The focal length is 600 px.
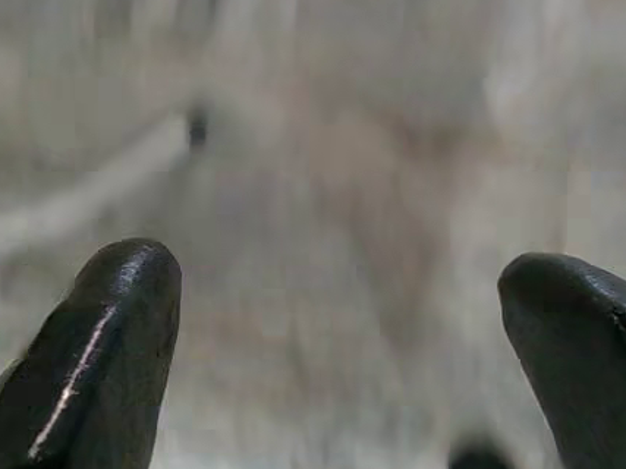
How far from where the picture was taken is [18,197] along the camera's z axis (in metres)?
0.798

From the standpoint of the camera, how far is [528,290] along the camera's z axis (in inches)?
3.72

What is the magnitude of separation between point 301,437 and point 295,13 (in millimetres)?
526

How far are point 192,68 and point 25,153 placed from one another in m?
0.263

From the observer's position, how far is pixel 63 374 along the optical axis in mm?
64

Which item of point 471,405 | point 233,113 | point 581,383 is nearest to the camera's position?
point 581,383

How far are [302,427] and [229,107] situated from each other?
40.7cm

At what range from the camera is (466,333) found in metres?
0.623

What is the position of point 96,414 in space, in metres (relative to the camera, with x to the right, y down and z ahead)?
(-0.023, 0.019, 0.063)

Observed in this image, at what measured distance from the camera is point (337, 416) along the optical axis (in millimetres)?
627

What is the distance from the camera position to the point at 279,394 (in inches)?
25.35

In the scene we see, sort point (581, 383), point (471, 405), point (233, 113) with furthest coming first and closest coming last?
point (233, 113), point (471, 405), point (581, 383)

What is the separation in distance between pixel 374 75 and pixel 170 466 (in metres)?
0.516

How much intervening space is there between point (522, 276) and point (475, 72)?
0.650 meters

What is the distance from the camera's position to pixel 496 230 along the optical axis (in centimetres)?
64.4

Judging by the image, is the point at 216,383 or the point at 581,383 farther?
the point at 216,383

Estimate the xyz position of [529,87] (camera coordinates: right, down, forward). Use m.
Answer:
(0.249, -0.170, 0.676)

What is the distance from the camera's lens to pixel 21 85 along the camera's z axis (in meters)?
0.840

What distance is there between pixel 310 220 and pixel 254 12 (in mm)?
307

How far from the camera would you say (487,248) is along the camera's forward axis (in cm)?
64.1

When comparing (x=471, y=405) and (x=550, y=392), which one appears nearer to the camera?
(x=550, y=392)

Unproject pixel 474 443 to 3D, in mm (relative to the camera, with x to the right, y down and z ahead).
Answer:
(164, 213, 596)

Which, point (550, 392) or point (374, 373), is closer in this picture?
point (550, 392)
